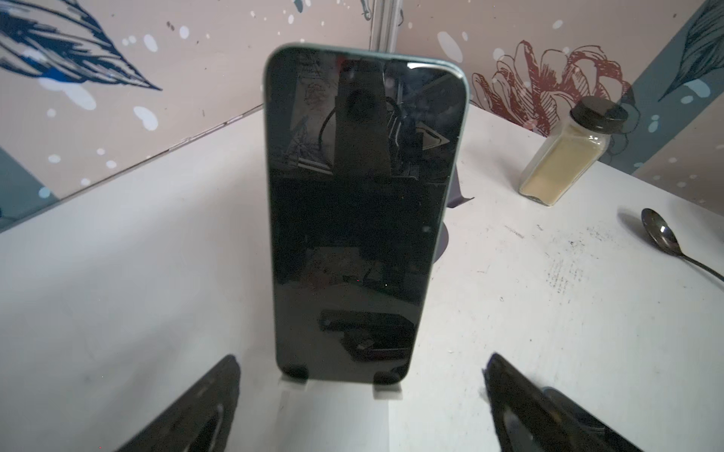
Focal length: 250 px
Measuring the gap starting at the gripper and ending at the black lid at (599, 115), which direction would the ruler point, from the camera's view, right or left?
Right

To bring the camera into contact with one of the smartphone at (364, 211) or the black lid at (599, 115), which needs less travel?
The smartphone

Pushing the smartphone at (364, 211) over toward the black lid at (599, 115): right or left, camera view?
Right

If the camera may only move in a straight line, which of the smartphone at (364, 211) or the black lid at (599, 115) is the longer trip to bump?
The black lid

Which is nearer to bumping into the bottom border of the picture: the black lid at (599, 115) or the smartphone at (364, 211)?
The smartphone

